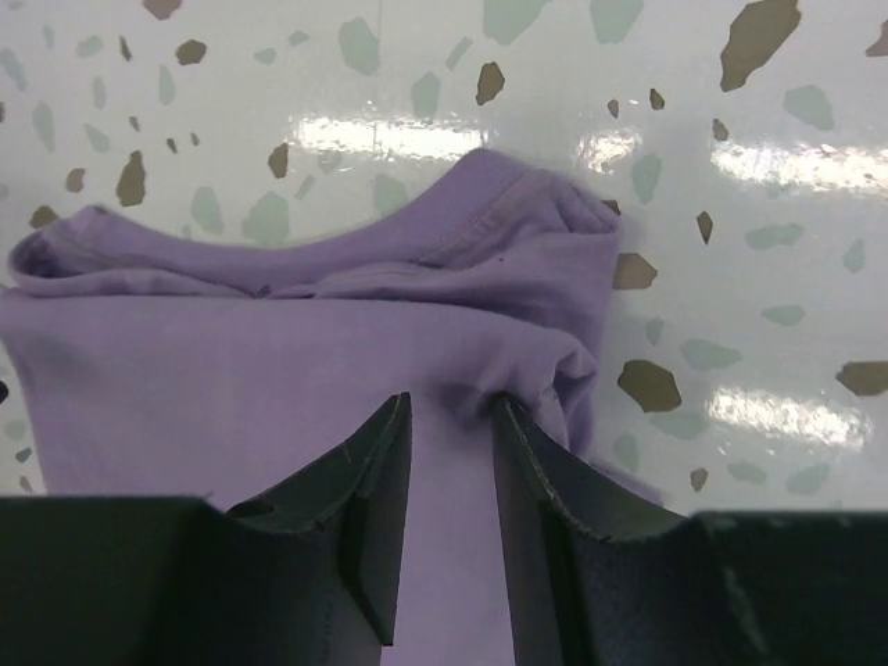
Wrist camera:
How far away along the pointing direction is the lavender cloth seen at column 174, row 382 from the gripper fingertips?
about 4.7 cm

Give the horizontal offset in the image from the fingertips to the lavender cloth.
left: 11.4 cm

